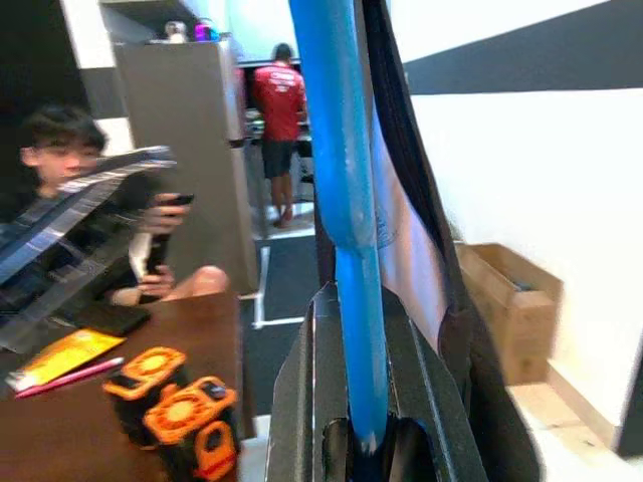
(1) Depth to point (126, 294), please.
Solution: About 90.2 cm.
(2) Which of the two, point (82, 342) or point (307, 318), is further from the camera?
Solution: Looks like point (82, 342).
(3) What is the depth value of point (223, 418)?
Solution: Its depth is about 45.0 cm.
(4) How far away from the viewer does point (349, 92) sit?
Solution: Roughly 5.8 cm.
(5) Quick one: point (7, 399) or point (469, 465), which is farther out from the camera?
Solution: I think point (7, 399).
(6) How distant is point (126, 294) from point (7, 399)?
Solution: Roughly 30.0 cm in a straight line.
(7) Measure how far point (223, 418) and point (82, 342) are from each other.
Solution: Somewhere around 46.9 cm.
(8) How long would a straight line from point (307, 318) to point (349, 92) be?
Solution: Estimated: 4.5 cm.
